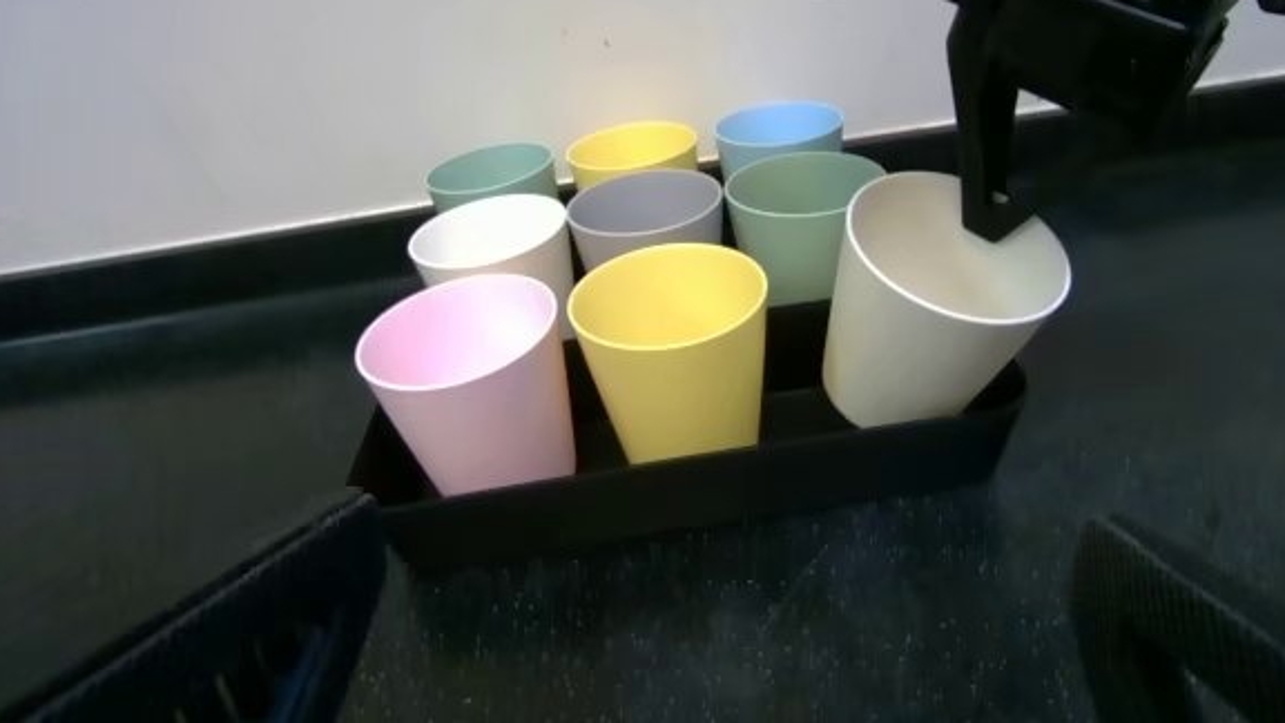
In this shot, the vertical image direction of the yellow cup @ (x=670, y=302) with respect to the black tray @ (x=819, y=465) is up.
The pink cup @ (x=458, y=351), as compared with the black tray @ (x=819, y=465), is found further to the left in the image.
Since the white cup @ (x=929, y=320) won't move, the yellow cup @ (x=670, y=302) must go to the right in the image to meet it.
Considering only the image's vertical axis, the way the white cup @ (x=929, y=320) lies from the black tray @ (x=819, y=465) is up.
